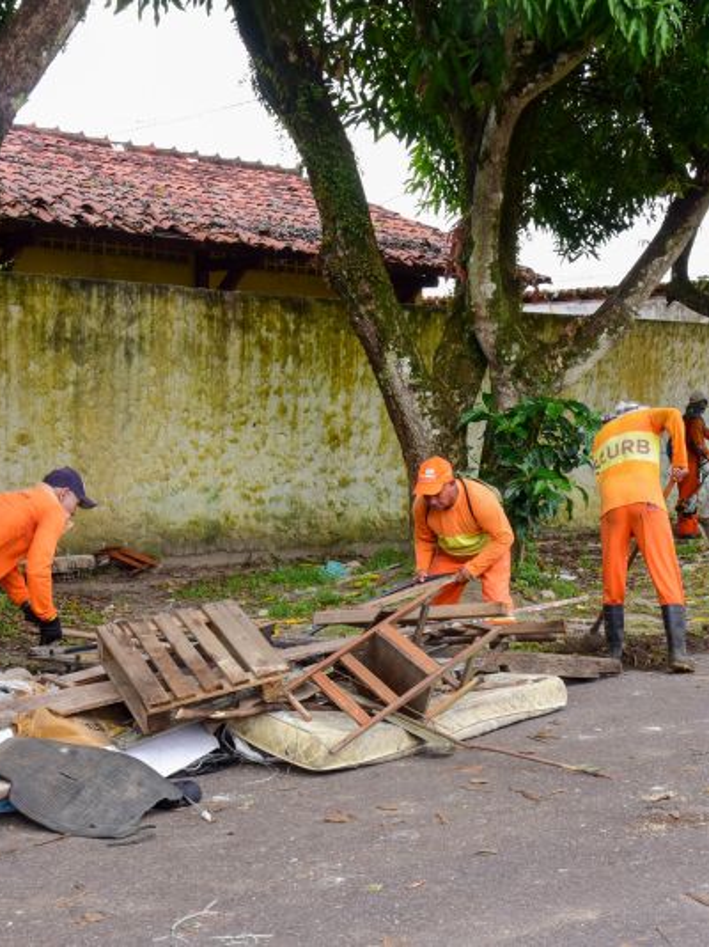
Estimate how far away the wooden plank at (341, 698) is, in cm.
595.7
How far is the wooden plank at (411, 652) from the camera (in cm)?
609.8
